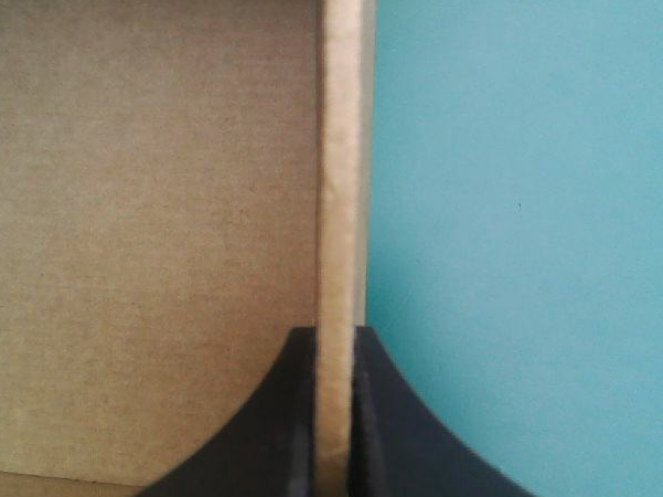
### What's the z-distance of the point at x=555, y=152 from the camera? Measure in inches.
Around 14.7 inches.

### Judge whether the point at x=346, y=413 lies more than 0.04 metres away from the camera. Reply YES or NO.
YES.

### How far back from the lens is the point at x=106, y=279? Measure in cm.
Its depth is about 17.9 centimetres.

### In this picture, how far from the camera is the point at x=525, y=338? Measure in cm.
About 35.7 centimetres from the camera.

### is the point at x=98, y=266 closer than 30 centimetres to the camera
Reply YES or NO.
YES.

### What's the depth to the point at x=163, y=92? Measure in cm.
Close to 16.5 centimetres.

